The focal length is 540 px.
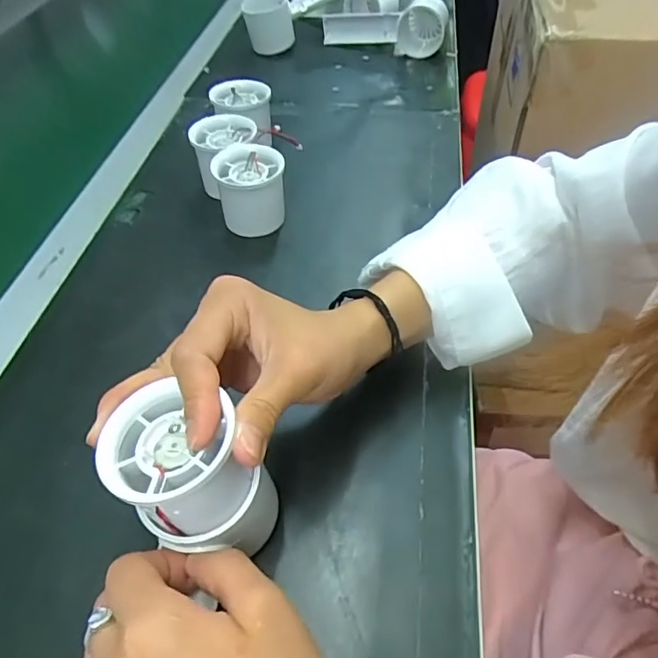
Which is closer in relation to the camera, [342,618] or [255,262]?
[342,618]

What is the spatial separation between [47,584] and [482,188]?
35.3cm

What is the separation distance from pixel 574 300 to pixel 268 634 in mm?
284

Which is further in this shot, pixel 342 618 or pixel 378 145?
pixel 378 145

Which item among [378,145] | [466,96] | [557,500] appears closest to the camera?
[557,500]

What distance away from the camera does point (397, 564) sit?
0.879ft

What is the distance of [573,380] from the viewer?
0.699 metres

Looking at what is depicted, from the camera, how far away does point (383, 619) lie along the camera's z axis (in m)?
0.252

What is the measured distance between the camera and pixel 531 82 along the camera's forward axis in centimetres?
41.9

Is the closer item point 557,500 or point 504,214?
point 504,214

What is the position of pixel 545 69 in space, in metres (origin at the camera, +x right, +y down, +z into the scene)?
(0.165, -0.197, 0.409)

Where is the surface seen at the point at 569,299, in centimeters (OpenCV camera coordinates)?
(16.1, -2.0, 36.1)

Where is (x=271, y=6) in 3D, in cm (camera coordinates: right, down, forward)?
(-7.2, -40.2, 67.1)

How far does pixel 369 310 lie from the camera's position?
28.6 centimetres

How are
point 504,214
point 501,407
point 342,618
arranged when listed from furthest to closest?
point 501,407 > point 504,214 > point 342,618

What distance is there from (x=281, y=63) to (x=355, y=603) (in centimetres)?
66.0

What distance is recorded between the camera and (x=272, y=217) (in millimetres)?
445

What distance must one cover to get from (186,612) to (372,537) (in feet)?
0.389

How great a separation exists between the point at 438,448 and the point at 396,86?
1.613ft

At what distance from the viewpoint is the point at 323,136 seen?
0.578 meters

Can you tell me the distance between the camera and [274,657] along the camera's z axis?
0.591 ft

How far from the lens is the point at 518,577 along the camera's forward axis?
0.424m

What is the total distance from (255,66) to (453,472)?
1.967 feet
